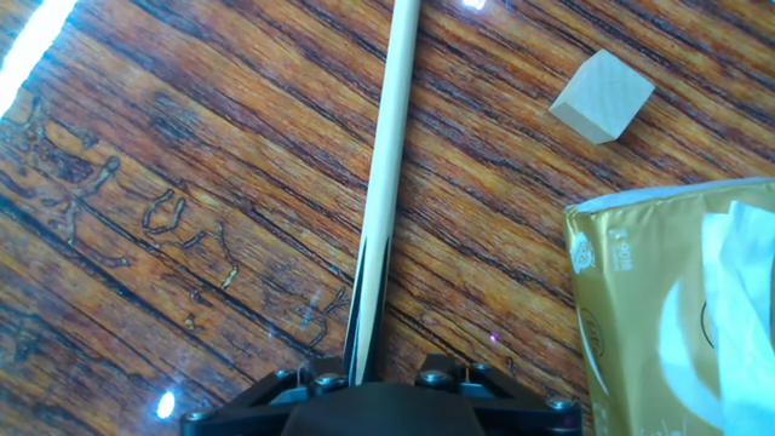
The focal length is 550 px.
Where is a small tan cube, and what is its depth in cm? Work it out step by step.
Location: (598, 103)
Edge pixels: (577, 132), (626, 66)
Apparent size = sqrt((626 - 577)**2 + (132 - 66)**2) = 82 px
Actual size ~ 3.7 cm
Distance from the camera = focal length * actual size / apparent size = 550 * 3.7 / 82 = 24.8 cm
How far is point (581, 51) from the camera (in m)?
0.281
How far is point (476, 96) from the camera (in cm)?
28.3
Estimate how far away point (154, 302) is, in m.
0.291
